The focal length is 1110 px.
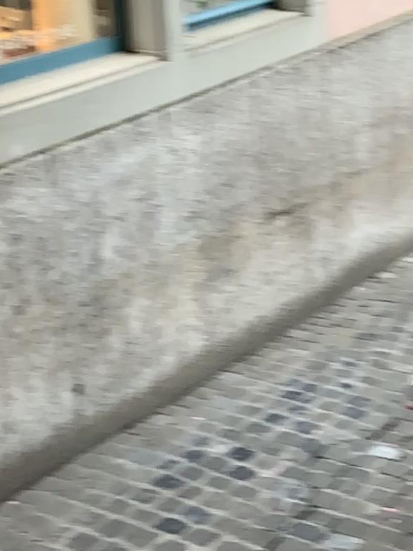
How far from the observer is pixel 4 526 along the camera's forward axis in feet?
10.4

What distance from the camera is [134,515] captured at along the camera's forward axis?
326 centimetres

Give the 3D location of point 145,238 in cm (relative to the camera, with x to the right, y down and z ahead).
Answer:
(-20, -12, 366)

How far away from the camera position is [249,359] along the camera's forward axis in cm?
435

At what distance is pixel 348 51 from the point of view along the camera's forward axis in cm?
475

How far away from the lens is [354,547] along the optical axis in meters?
3.11

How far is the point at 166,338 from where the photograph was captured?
3837 millimetres

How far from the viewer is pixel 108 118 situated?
3445 millimetres

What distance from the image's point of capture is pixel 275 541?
3.13m

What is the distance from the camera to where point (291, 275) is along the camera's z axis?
454cm
